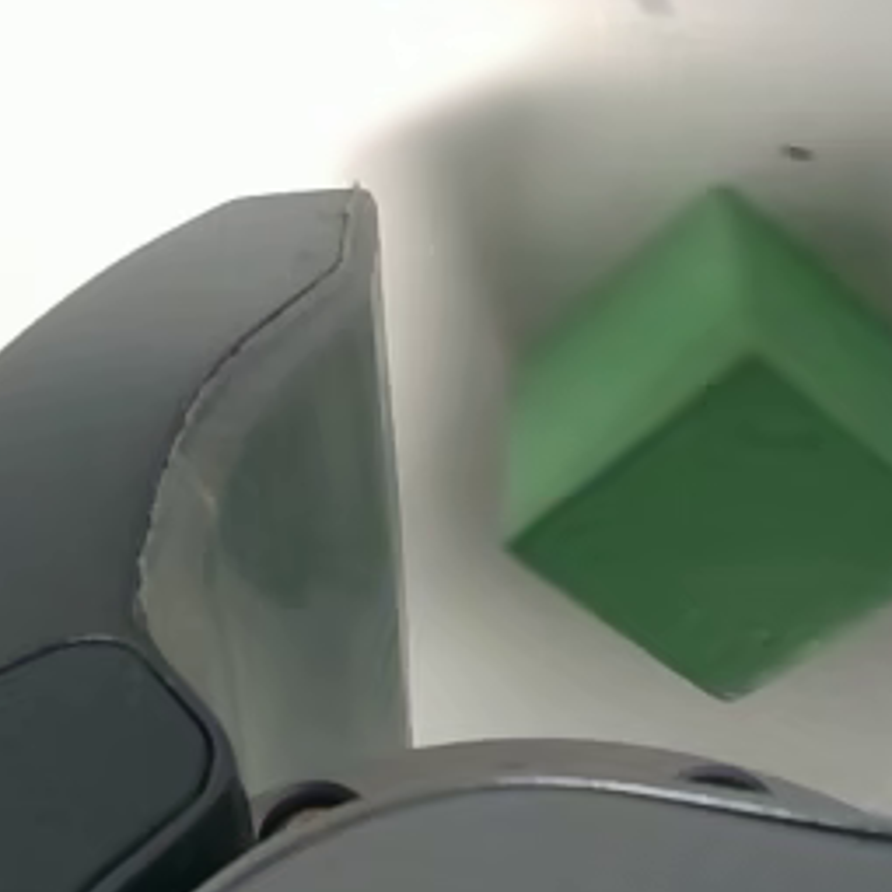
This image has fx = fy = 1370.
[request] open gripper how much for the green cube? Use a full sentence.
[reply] The physical width of the green cube comes out to 5.4 cm.
